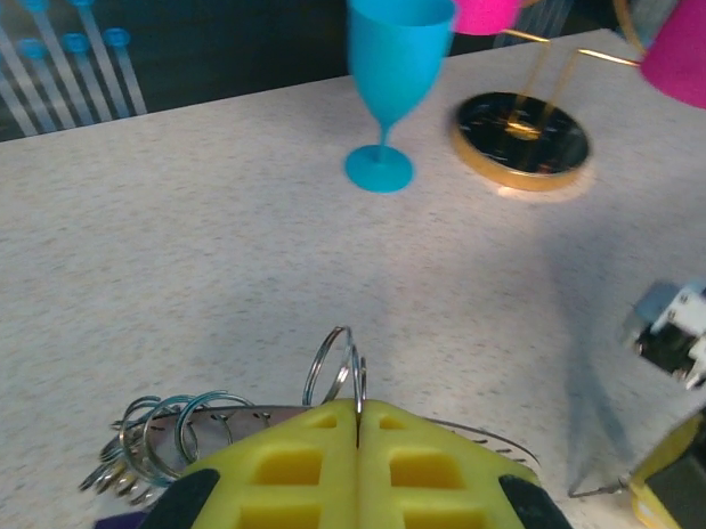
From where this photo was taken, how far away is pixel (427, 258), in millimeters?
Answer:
402 millimeters.
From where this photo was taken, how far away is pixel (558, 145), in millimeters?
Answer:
485 millimeters.
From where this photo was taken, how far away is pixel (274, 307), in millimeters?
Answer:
360 millimeters.
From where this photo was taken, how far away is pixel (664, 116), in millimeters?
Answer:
576 millimeters.
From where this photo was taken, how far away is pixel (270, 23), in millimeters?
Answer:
485 millimeters.
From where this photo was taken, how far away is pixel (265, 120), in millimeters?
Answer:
506 millimeters.
